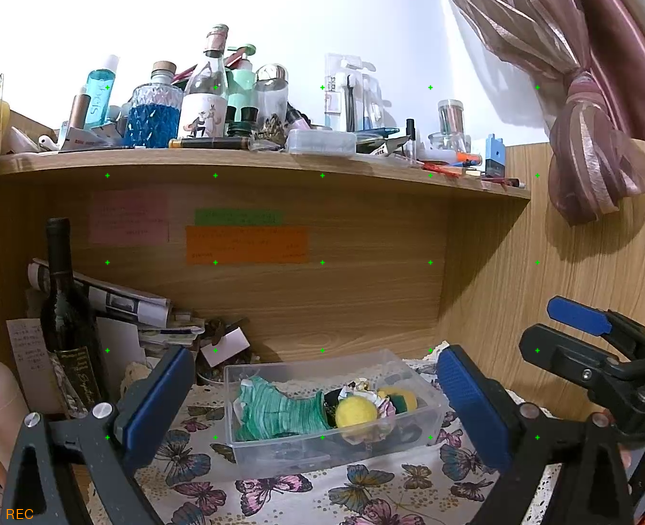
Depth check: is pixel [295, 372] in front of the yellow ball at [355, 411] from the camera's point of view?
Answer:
No
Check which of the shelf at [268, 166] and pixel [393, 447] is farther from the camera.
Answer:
Pixel [393, 447]
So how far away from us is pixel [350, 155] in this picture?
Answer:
About 26.9cm
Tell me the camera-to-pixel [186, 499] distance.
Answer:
About 20.0cm
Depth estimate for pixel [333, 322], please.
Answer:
About 55.7cm
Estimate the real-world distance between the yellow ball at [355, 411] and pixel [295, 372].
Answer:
About 14.0cm
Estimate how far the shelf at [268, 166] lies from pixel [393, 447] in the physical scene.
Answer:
About 34.4cm
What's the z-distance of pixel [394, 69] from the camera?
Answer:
About 52.9cm
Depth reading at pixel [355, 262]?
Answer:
About 55.2cm
